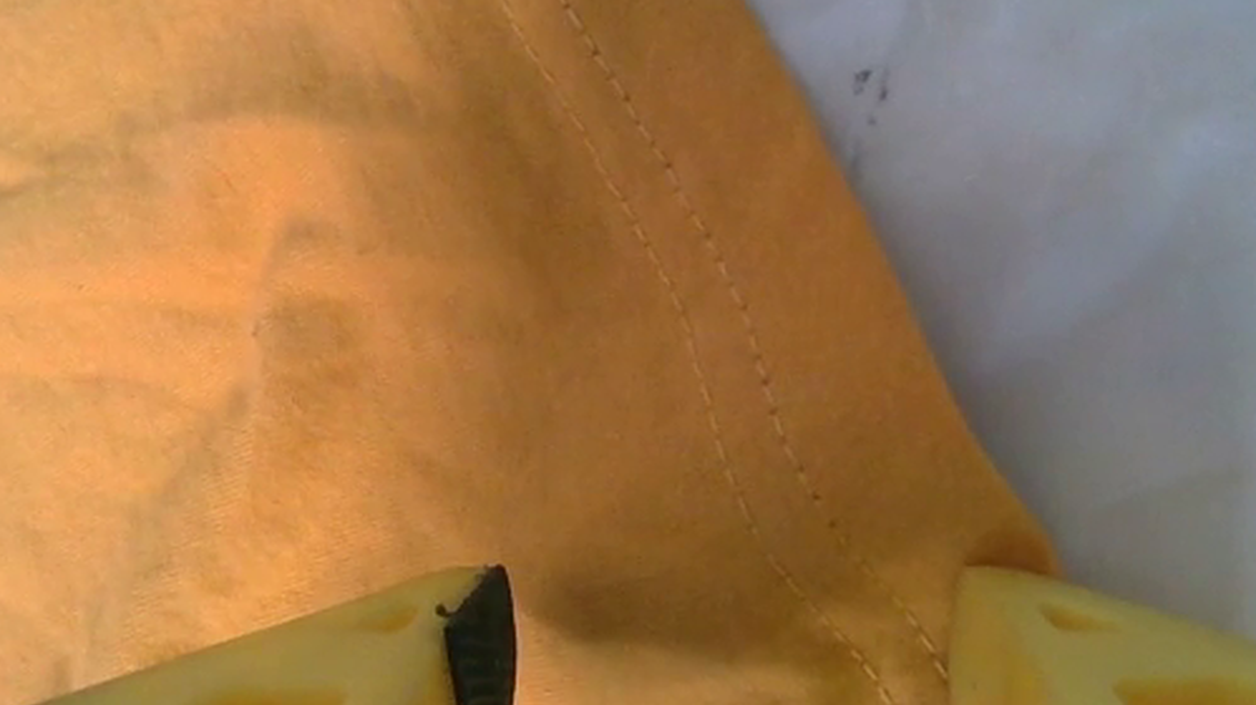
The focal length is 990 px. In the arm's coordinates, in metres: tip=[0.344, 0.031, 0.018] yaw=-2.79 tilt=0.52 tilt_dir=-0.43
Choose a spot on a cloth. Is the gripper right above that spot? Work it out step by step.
Cloth: pixel (391, 225)
Where the gripper would land: (765, 577)
Offset right in the picture ≈ -0.044 m
Offset up in the picture ≈ 0.035 m
Picture right, in the arm's axes = (cos(yaw), sin(yaw)) = (cos(-2.79), sin(-2.79)) = (-0.939, -0.344)
Picture up, in the arm's axes = (-sin(yaw), cos(yaw)) = (0.344, -0.939)
Move = offset right * picture right + offset up * picture up = -0.044 * (-0.939, -0.344) + 0.035 * (0.344, -0.939) = (0.053, -0.018) m
Goal = tip + move = (0.344, 0.031) + (0.053, -0.018) = (0.397, 0.013) m
Length of the move = sqrt(0.053^2 + (-0.018)^2) = 0.056 m
Lined up (within 0.02 m)? 0.056 >= 0.02, so no
